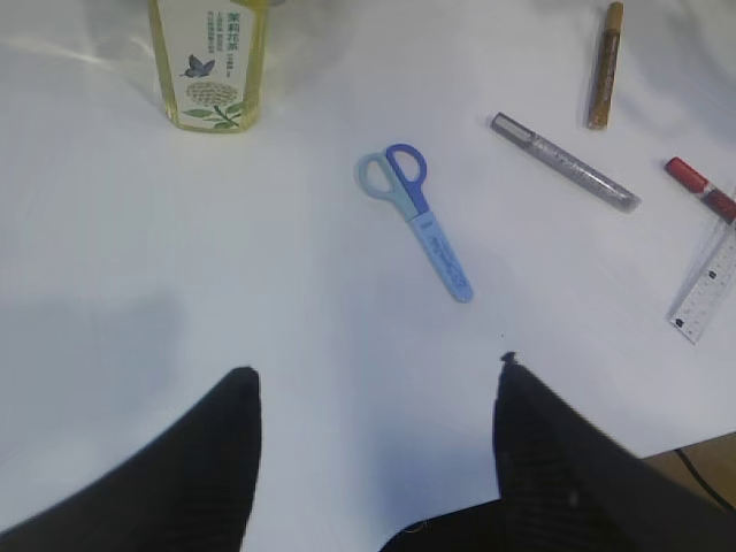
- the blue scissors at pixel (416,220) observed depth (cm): 39.0
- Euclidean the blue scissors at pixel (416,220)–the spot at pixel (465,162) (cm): 6.6
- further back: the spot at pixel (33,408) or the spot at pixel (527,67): spot at pixel (527,67)
